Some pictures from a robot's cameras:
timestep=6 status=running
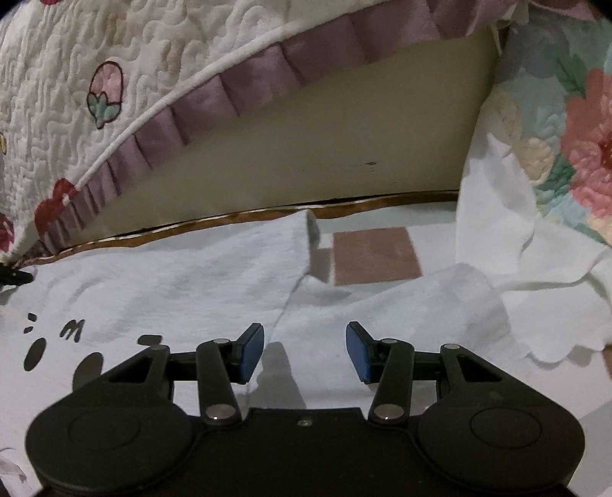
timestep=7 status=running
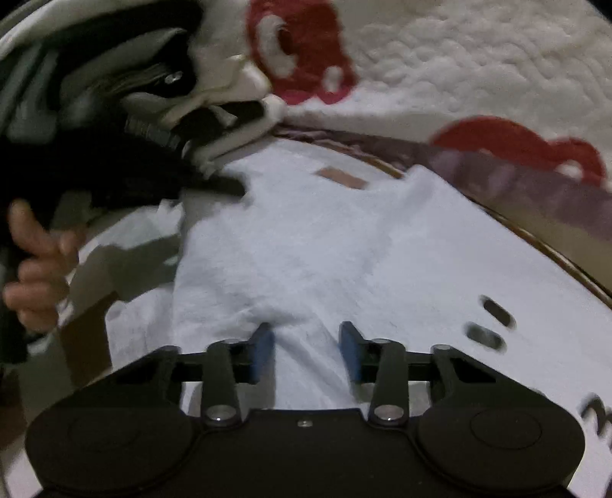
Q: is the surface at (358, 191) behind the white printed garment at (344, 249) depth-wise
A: Yes
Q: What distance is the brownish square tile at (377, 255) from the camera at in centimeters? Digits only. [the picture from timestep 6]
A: 23.3
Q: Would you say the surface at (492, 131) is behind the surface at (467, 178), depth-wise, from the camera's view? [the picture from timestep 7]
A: No
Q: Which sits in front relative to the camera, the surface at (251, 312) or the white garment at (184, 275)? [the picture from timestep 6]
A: surface at (251, 312)
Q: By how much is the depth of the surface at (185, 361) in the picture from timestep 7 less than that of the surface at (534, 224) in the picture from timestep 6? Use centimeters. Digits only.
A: 11.3
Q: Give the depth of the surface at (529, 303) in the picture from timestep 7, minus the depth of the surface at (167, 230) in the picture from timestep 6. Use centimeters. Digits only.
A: -15.2
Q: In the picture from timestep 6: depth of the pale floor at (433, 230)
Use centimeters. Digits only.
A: 24.1
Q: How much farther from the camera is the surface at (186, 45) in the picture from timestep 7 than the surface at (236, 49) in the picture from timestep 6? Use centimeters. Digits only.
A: 2.7
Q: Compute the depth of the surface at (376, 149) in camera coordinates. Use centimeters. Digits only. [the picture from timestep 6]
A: 25.3
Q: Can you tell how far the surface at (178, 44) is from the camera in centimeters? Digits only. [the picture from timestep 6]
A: 17.9
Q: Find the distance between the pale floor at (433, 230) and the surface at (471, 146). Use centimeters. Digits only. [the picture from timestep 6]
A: 9.5
